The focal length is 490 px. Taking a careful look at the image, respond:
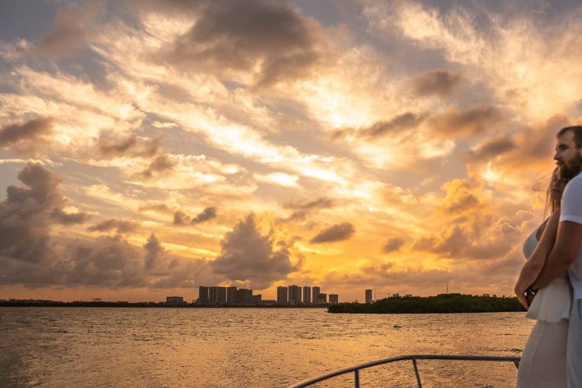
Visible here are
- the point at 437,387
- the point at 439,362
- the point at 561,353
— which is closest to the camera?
the point at 561,353

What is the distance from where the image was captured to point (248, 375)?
45125 millimetres

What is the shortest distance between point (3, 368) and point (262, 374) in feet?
92.8

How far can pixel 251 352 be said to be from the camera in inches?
2554

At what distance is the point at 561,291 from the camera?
2.31 meters

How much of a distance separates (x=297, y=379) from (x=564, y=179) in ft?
141

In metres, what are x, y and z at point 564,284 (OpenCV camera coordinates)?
(1.29, 0.43, 2.33)

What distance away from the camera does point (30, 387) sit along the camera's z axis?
132 feet

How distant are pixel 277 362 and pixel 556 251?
55.9 m

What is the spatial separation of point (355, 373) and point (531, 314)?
1724 mm

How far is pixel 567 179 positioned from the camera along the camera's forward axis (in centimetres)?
248

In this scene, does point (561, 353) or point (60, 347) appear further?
point (60, 347)

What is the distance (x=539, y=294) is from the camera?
238 centimetres

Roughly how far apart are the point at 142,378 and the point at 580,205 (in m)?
47.4

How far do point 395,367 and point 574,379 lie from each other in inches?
2029

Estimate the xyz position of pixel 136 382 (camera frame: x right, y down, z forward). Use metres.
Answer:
(-13.22, 16.12, 42.34)

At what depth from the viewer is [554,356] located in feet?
7.38

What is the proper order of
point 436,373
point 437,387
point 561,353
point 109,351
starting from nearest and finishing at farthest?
point 561,353 → point 437,387 → point 436,373 → point 109,351

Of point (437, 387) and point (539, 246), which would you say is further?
point (437, 387)

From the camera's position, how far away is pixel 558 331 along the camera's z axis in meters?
2.25

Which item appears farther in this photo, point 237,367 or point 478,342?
point 478,342

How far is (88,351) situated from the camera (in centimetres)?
6956

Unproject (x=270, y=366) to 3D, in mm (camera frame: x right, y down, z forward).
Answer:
(-2109, 17913, 51344)
